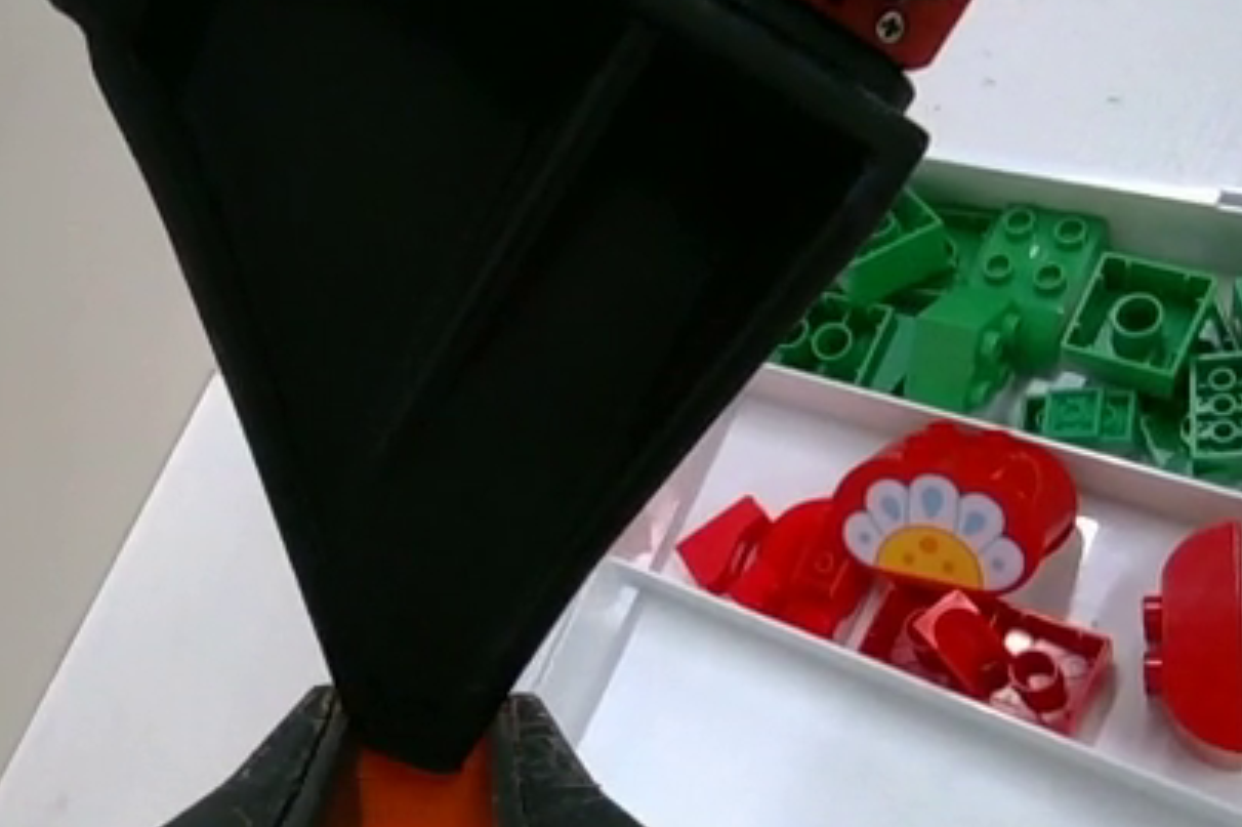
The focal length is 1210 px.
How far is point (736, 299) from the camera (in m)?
0.11
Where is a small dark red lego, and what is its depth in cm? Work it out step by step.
Location: (1194, 619)
Opposite edges: (1191, 537), (1199, 755)
Span in the image = √((1199 − 1191)² + (755 − 537)²) = 218 px
Physical span ≈ 5.9 cm
Depth = focal length × physical span / span in the image = 1210 × 5.9 / 218 = 32.7 cm
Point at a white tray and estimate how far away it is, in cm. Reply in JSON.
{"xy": [819, 779], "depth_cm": 38.8}
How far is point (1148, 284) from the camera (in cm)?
35.2
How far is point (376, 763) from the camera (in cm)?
14.0
